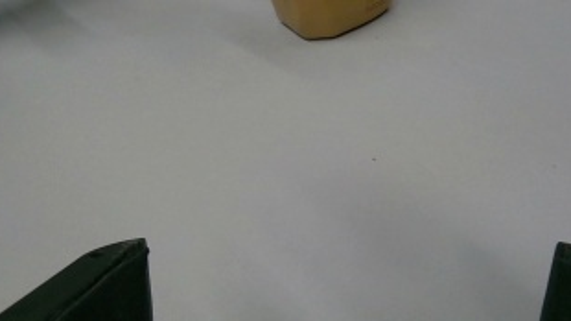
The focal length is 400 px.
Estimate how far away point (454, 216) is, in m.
0.16
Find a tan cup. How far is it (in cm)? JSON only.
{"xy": [321, 19], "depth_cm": 25.7}
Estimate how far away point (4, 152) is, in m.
0.26
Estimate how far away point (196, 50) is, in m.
0.29
